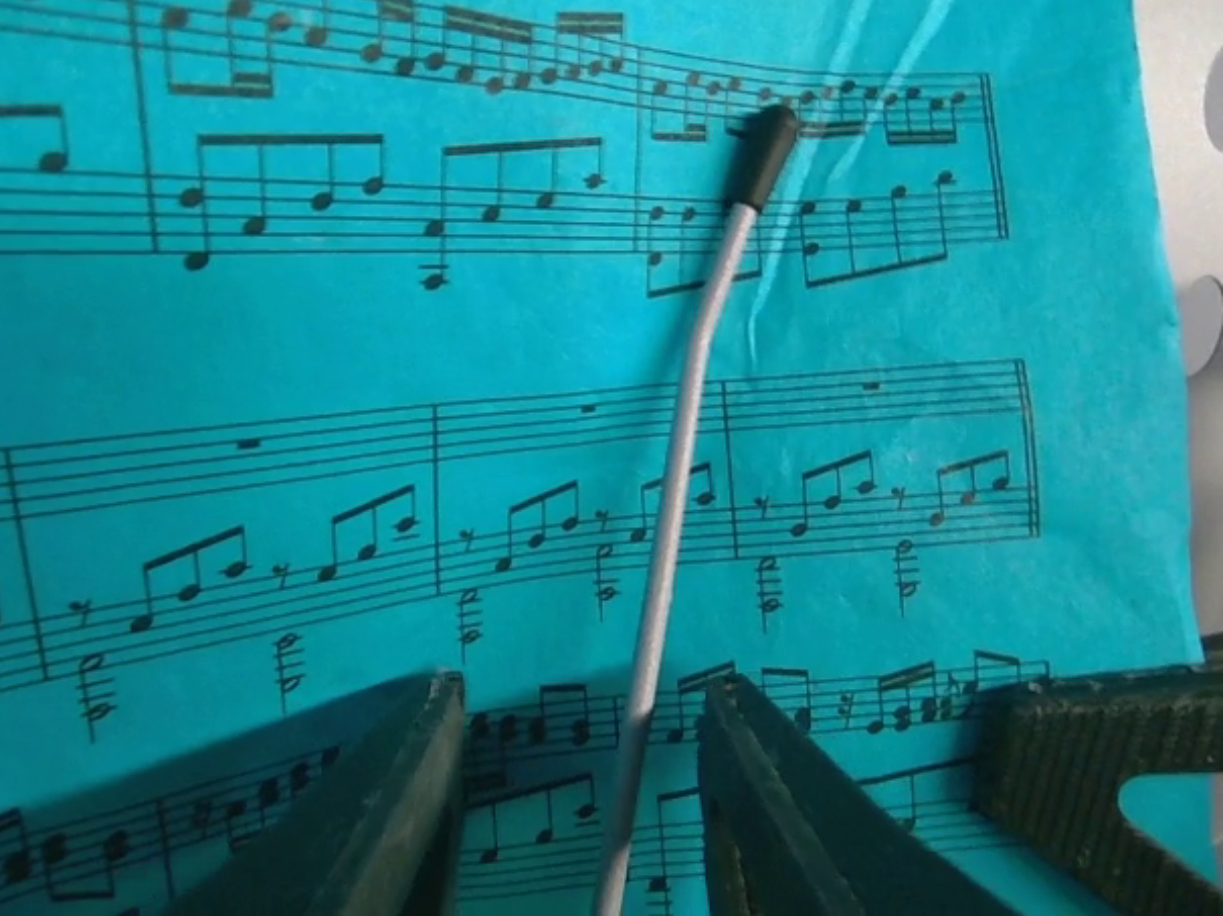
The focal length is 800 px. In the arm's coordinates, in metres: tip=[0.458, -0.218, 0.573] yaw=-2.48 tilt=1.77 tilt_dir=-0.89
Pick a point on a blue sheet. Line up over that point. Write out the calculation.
Blue sheet: pixel (322, 243)
Where the gripper would land: (579, 723)
Gap right in the picture ≈ -0.032 m
Gap up in the picture ≈ -0.003 m
Picture right, in the arm's axes = (cos(yaw), sin(yaw)) = (cos(-2.48), sin(-2.48)) = (-0.789, -0.614)
Picture up, in the arm's axes = (-sin(yaw), cos(yaw)) = (0.614, -0.789)
Move = gap right × picture right + gap up × picture up = -0.032 × (-0.789, -0.614) + (-0.003) × (0.614, -0.789) = (0.023, 0.022) m
New position = tip + move = (0.458, -0.218) + (0.023, 0.022) = (0.481, -0.196) m
Length of the move = √(0.023² + 0.022²) = 0.032 m
Lined up before the move (within 0.02 m)? 0.032 ≥ 0.02, so no
